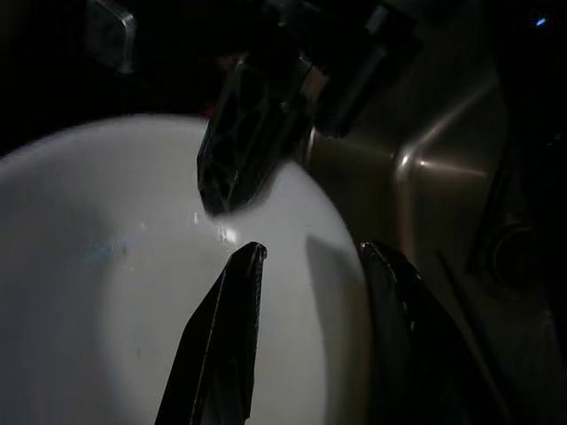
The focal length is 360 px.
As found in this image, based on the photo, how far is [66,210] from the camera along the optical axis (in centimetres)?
13.9

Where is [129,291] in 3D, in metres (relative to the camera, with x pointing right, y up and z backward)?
(-0.066, -0.035, -0.149)

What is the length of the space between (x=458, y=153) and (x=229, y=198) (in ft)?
1.47

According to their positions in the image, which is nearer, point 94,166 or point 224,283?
point 224,283

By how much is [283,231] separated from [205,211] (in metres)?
0.04

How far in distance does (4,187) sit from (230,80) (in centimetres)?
8.7

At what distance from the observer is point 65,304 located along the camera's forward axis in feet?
0.46

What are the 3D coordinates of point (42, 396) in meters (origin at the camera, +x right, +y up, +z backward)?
(-0.087, -0.067, -0.126)

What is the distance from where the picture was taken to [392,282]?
0.275 ft

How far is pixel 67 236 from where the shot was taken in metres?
0.14

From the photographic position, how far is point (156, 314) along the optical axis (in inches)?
5.79

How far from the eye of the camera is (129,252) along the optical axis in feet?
0.50

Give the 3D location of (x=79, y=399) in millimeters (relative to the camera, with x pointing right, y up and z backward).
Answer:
(-75, -69, -128)

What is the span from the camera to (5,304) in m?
0.13

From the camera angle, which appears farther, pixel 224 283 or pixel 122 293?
pixel 122 293

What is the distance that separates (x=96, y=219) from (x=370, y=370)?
119 millimetres

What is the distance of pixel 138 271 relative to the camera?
0.15 metres

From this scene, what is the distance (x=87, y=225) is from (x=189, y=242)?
0.04 meters

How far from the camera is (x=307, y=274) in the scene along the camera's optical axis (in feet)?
0.43

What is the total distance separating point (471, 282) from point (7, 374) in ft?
1.47
